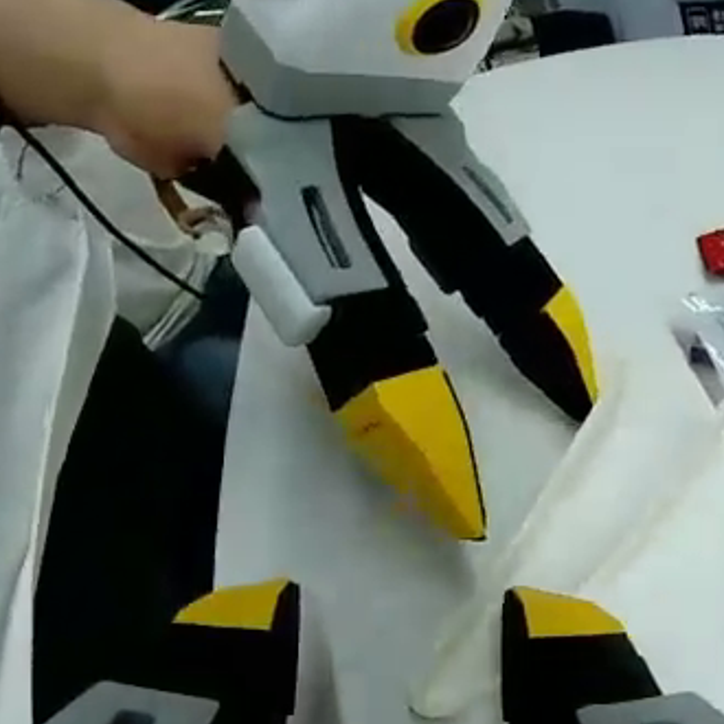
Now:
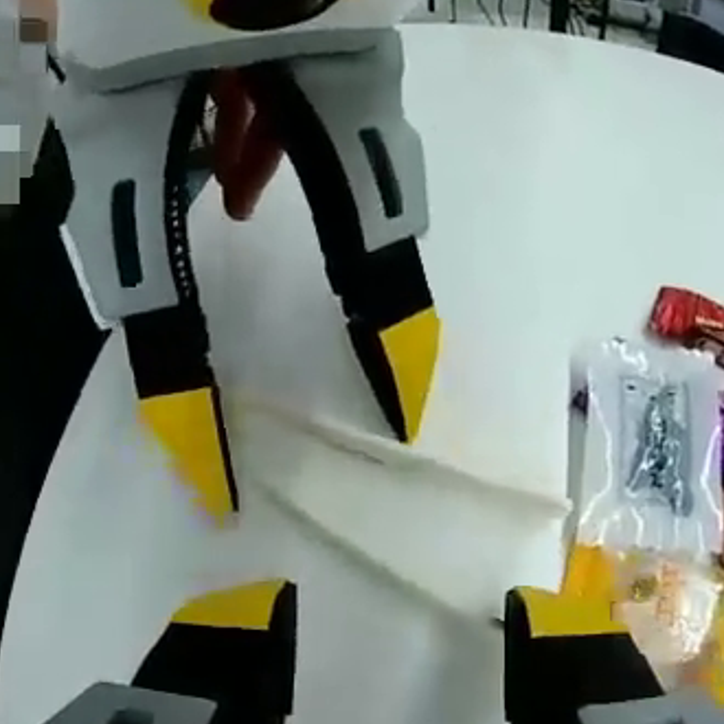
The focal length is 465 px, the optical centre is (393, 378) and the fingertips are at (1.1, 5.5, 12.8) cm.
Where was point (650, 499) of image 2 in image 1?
out of view
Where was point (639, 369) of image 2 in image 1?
out of view
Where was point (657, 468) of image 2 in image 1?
out of view
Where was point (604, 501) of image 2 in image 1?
out of view
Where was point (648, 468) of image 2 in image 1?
out of view
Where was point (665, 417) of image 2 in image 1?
out of view
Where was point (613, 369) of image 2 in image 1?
[707, 317]
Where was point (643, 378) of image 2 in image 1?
out of view
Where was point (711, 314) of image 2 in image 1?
out of view
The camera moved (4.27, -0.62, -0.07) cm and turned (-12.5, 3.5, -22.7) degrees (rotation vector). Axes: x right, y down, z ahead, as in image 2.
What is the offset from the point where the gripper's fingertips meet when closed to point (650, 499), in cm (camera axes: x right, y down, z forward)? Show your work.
Match in image 1: out of view, so can't triangulate
Depth ≈ 13.4 cm
Right of the camera ≈ 8.6 cm
Down from the camera ≈ 4.0 cm
Offset = (right, down, depth) - fingertips = (8.6, 4.0, 13.4) - (1.1, 5.5, 12.8) = (7.5, -1.5, 0.6) cm
Between the fingers? no
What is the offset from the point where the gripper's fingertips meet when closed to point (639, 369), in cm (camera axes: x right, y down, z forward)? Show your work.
Match in image 1: out of view, so can't triangulate
Depth ≈ 16.0 cm
Right of the camera ≈ 9.4 cm
Down from the camera ≈ -0.3 cm
Offset = (right, down, depth) - fingertips = (9.4, -0.3, 16.0) - (1.1, 5.5, 12.8) = (8.3, -5.8, 3.2) cm
Between the fingers? no
